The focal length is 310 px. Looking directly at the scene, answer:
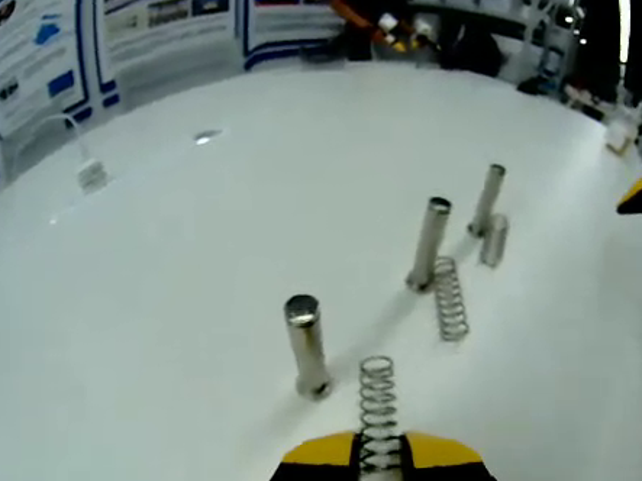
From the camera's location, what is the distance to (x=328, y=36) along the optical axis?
7.143 ft

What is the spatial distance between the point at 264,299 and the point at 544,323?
0.17 meters

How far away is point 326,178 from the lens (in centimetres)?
28.0

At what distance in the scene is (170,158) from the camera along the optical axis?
356 mm

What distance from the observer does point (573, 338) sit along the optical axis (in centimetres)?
13.5

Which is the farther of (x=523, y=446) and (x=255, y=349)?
(x=255, y=349)

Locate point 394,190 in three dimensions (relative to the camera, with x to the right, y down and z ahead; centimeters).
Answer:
(6.3, -4.5, 26.4)

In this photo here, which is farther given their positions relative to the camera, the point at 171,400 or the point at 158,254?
the point at 158,254

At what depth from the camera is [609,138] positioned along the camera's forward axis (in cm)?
53.4

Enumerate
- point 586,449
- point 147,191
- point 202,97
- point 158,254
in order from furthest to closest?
point 202,97 > point 147,191 > point 158,254 > point 586,449

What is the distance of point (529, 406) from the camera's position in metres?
0.11

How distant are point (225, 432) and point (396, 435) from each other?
0.250 feet

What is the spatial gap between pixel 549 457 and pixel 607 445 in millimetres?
44

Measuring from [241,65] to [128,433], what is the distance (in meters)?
1.10

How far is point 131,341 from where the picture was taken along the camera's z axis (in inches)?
5.97

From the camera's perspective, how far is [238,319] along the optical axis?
162 mm

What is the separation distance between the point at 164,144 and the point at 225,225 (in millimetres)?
280

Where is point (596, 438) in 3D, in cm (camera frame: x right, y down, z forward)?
(13.8, 9.7, 8.4)

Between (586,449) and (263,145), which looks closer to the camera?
(586,449)

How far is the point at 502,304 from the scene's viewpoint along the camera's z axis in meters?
0.16

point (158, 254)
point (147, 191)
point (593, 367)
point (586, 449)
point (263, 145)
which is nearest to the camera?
point (586, 449)

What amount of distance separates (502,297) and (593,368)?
0.08 meters

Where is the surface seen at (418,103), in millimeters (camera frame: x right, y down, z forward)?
(176, -275, 542)
